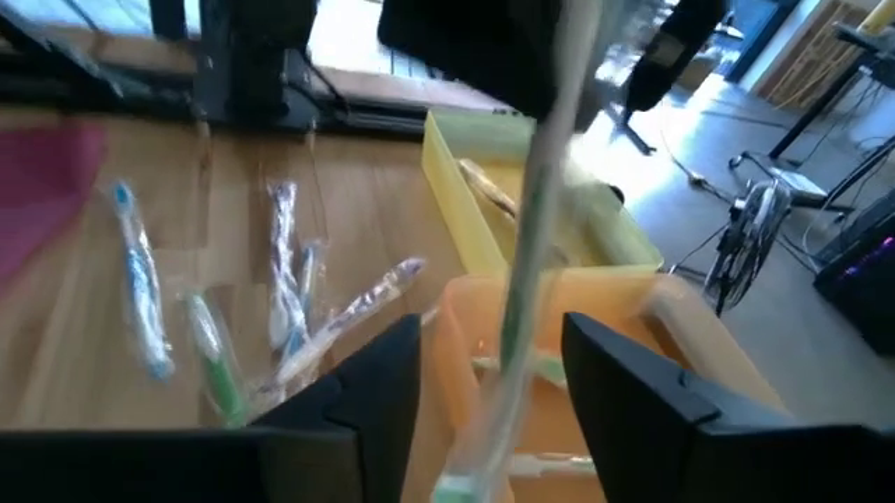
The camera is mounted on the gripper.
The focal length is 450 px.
Question: Estimate how much forward motion is left before the fingertips draw even with the toothbrush @ (141, 274).
(a) 19.7 centimeters (b) 36.1 centimeters (c) 66.3 centimeters
Answer: a

Question: For alignment with the toothbrush @ (141, 274), what lateral step should the arm take?
(a) left by 23.6 centimeters (b) right by 23.6 centimeters
Answer: a

